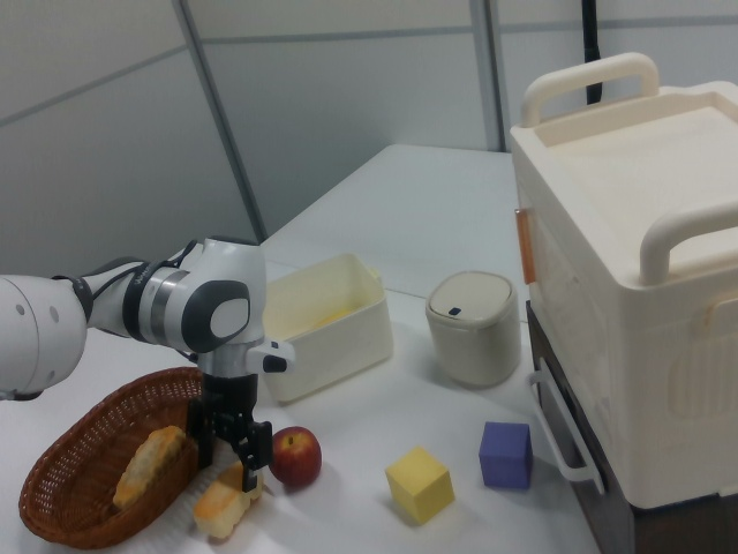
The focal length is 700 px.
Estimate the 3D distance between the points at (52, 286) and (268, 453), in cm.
41.5
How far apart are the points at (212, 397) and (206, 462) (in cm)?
14.4
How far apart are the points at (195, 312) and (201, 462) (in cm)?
31.0
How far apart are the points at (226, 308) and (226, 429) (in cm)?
20.6
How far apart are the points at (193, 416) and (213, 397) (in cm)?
9.5
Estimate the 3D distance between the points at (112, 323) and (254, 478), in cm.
28.9
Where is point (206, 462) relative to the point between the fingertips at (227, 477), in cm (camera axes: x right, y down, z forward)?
-3.5, -1.5, 2.3
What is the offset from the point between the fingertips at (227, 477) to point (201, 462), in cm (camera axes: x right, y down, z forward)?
-4.1, -1.7, 1.4
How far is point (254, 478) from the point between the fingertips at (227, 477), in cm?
6.0
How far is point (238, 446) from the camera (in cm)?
94.5
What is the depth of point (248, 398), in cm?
94.2
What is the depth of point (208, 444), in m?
1.013
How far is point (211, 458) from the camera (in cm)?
102.4
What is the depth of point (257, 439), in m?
0.925
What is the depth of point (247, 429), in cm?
94.5
